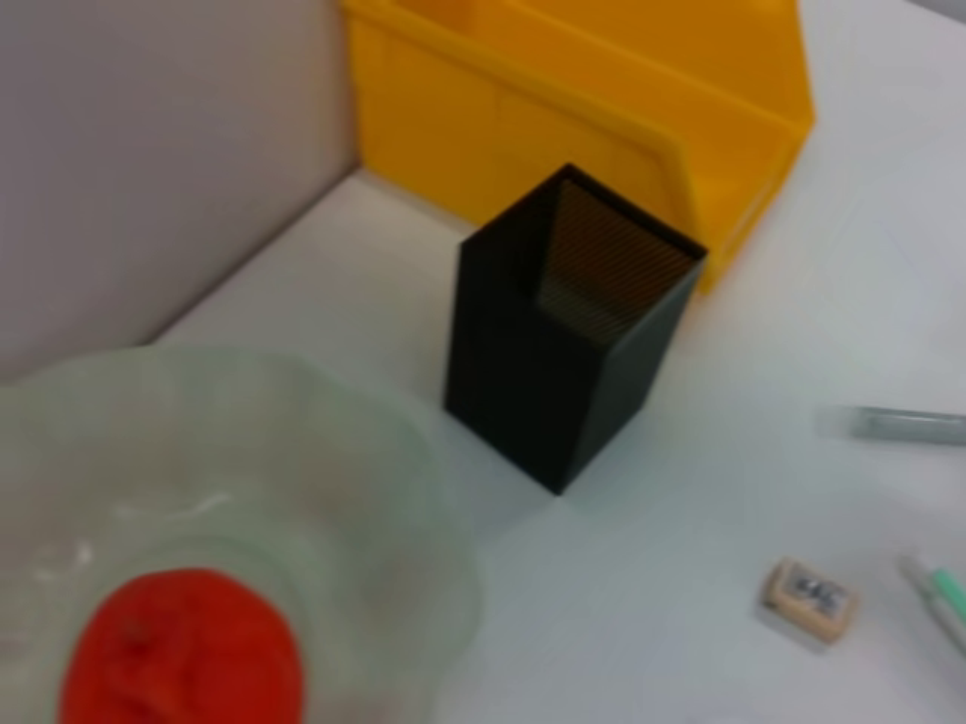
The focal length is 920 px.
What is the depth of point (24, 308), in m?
0.37
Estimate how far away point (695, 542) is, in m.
0.41
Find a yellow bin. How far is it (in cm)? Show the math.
Position in the image: (679, 101)
Edge pixels: (361, 144), (802, 144)
Span in pixels = 802 - 361 = 441 px
Actual span ≈ 23.6 cm
Distance = focal length * actual span / span in pixels = 920 * 23.6 / 441 = 49.2 cm
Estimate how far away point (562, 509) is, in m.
0.41
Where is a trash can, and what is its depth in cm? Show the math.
Position in the image: (575, 285)
Edge pixels: (483, 436), (629, 202)
Span in pixels = sqrt((629 - 483)^2 + (436 - 202)^2) = 276 px
Actual span ≈ 12.3 cm
Distance = focal length * actual span / span in pixels = 920 * 12.3 / 276 = 41.0 cm
